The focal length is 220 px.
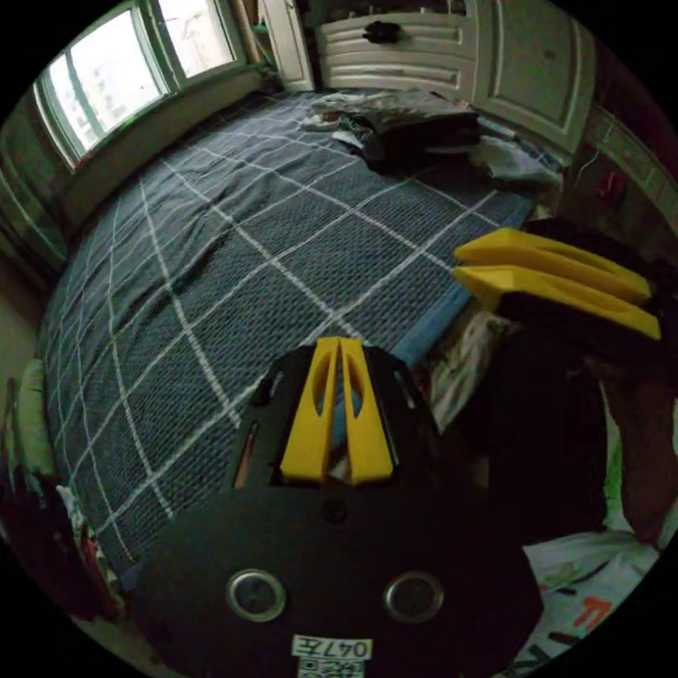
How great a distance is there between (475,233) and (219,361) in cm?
54.9

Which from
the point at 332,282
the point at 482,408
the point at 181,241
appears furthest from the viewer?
the point at 181,241

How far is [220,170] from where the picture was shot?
672 millimetres

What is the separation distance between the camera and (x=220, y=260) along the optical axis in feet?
1.417

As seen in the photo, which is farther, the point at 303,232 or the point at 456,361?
the point at 303,232

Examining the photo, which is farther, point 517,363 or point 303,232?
point 303,232

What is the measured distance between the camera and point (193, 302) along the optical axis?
39.5cm

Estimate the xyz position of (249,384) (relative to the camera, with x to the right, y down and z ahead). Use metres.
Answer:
(-0.131, 0.067, 0.307)

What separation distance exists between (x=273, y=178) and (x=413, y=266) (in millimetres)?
525

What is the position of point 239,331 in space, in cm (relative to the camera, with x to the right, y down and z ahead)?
(-16.6, -1.2, 35.3)

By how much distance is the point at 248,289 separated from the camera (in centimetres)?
38.9

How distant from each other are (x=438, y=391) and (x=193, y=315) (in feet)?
1.482

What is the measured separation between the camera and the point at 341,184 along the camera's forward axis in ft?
1.638

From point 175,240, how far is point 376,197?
0.558 meters

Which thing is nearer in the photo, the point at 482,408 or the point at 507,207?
the point at 482,408

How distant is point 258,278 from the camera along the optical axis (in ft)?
1.298

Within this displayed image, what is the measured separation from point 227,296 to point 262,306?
85 mm

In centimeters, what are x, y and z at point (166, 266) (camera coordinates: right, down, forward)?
(-44.7, -19.0, 46.0)

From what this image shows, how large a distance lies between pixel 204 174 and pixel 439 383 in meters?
1.124

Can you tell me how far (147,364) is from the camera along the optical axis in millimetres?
347

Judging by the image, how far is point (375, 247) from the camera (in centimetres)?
39.7

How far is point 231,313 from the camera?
37.0cm

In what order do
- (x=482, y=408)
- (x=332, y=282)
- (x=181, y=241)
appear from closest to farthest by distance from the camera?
(x=482, y=408), (x=332, y=282), (x=181, y=241)
